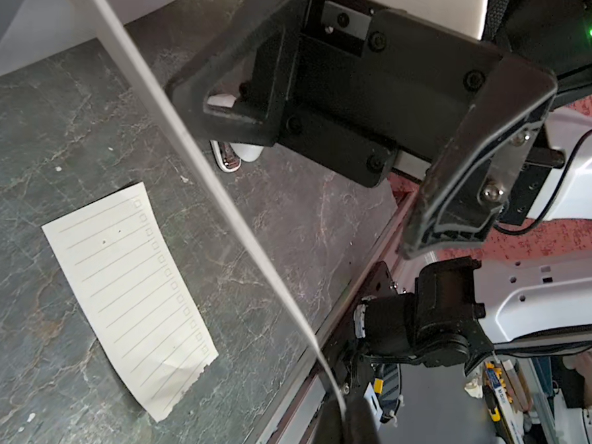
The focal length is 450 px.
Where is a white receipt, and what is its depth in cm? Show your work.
Pixel: (110, 246)
Edges: (91, 203), (183, 394)
Apparent size = sqrt((183 - 91)^2 + (394 - 203)^2) = 212 px
Physical size ≈ 13.1 cm
Distance = focal length * physical size / apparent size = 450 * 13.1 / 212 = 27.8 cm
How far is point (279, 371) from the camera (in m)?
0.390
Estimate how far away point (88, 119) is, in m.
0.296
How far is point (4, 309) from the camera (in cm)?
22.8
